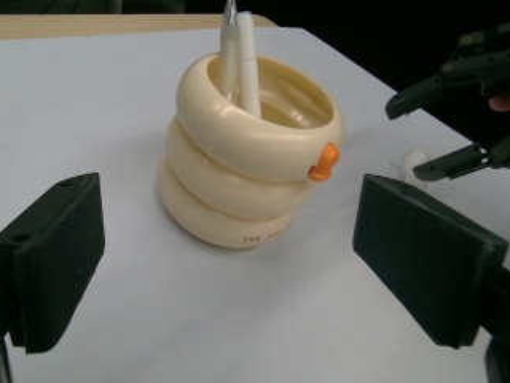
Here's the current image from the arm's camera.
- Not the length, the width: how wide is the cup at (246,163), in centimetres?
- 9.7 cm, roughly.
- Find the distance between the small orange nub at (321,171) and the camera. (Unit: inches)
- Around 7.3 in.
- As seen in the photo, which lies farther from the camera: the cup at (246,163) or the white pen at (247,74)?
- the white pen
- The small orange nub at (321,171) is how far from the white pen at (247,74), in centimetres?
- It's about 7.7 cm.
